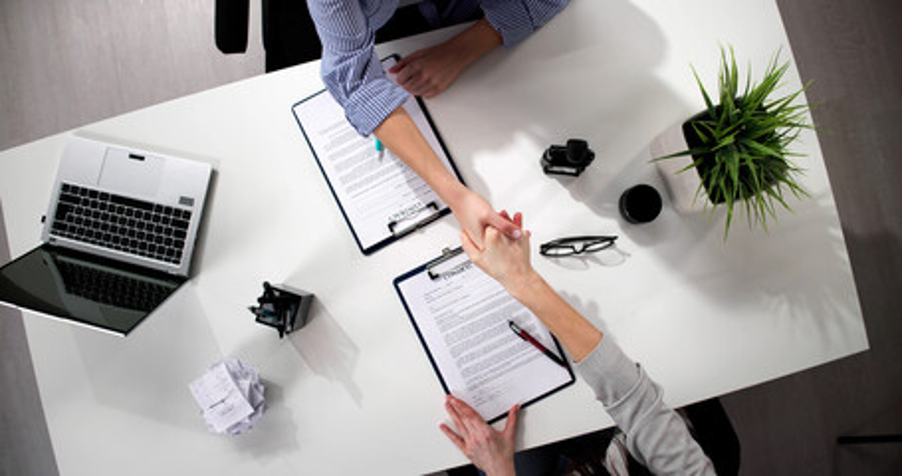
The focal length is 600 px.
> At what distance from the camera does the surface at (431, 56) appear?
about 115 centimetres
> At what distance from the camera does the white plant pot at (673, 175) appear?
about 110 centimetres
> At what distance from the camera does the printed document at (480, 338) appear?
about 113 centimetres
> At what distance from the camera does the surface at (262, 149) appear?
about 119 centimetres
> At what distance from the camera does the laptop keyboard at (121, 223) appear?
about 117 centimetres
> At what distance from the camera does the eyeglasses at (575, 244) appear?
about 114 centimetres
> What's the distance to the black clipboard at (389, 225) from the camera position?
about 114 centimetres
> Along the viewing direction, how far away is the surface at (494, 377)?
about 113 centimetres
